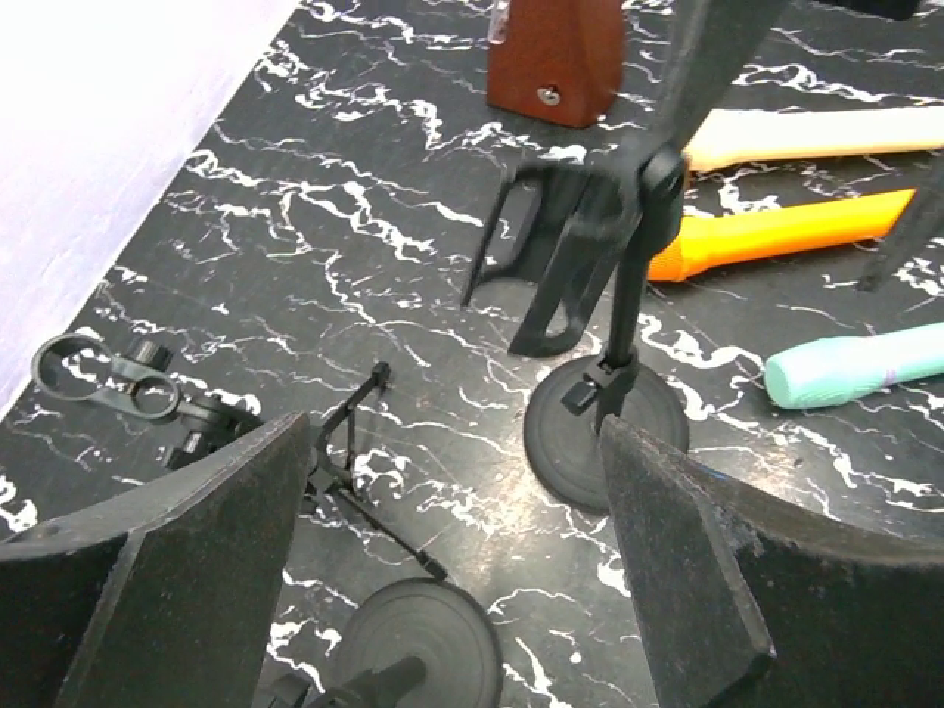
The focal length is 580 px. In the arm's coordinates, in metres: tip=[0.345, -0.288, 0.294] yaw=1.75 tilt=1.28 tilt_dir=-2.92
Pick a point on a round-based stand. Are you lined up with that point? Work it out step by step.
Round-based stand: pixel (421, 618)
Spot straight below the gripper: (513, 540)
Gap right in the image ≈ -0.062 m
Gap up in the image ≈ -0.051 m
Image right, in the arm's axes = (cos(yaw), sin(yaw)) = (cos(1.75), sin(1.75)) = (-0.178, 0.984)
Image up, in the arm's axes = (-sin(yaw), cos(yaw)) = (-0.984, -0.178)
Move = gap right × image right + gap up × image up = -0.062 × (-0.178, 0.984) + (-0.051) × (-0.984, -0.178) = (0.061, -0.052) m
New position = tip + move = (0.345, -0.288) + (0.061, -0.052) = (0.406, -0.340) m
Distance to move = √(0.061² + (-0.052)²) = 0.080 m
Lined up (within 0.02 m)? 0.080 ≥ 0.02, so no
